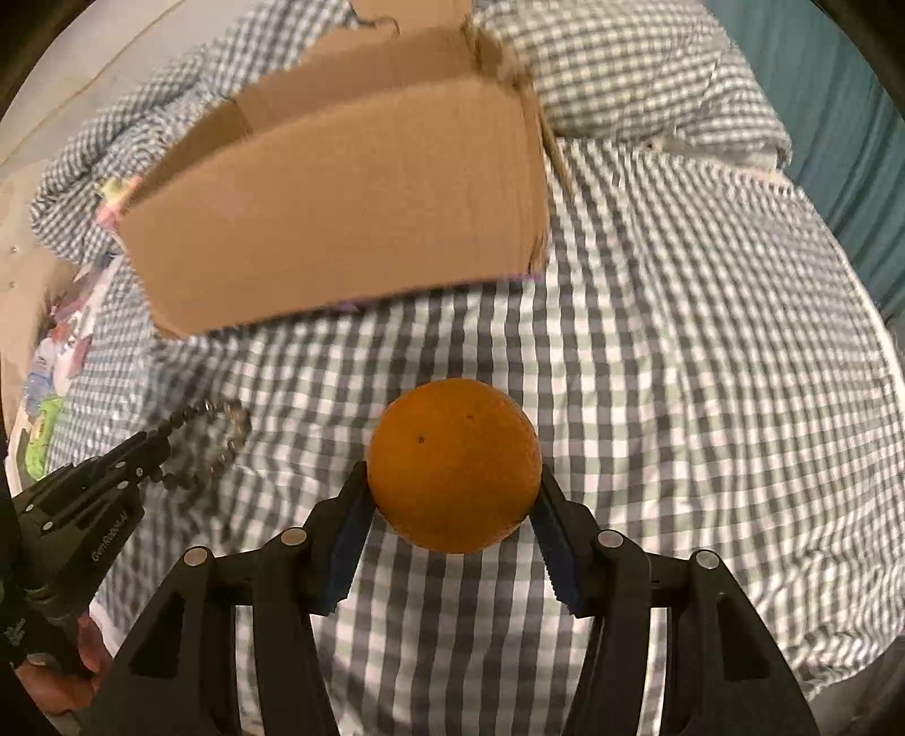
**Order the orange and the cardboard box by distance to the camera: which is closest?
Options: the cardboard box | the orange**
the orange

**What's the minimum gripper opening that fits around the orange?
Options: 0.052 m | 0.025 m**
0.052 m

